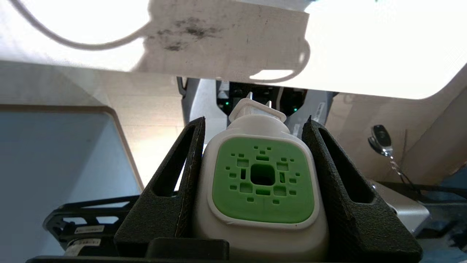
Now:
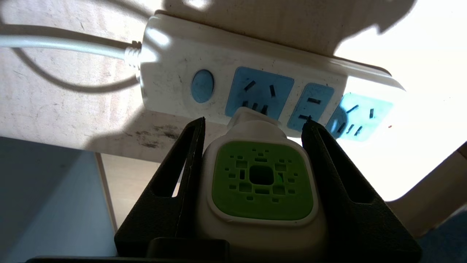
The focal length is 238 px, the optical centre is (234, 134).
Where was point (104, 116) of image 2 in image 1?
[125, 16]
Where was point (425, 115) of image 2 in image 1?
out of view
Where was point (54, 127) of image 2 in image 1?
[78, 37]
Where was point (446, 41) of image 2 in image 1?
out of view
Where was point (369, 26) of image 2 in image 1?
out of view
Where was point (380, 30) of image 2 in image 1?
out of view
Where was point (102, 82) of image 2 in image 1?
out of view
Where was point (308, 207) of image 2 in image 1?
on the gripper
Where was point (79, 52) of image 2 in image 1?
out of view
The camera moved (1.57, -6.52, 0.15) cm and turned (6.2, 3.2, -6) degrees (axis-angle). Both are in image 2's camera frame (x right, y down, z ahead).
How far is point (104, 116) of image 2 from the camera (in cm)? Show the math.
In image 1: (125, 16)
Lens distortion: small
Without the rotation = (125, 16) rotated by (-6.2, -3.2, 6) degrees = (126, 33)
Parallax in y = 33 − 116 = -83 px
Pixels from centre = 33 − 134 = -101 px
Depth = (focal length × move down − pixels from centre × move ahead) ÷ parallax = (238 × (-6.52) − (-101) × 0.15) ÷ (-83) = (-1551.76 − (-15.15)) ÷ (-83) = -1536.61 ÷ (-83) = 18.5 cm
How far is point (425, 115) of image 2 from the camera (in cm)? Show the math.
In image 1: out of view, so can't triangulate
Depth ≈ 18.3 cm
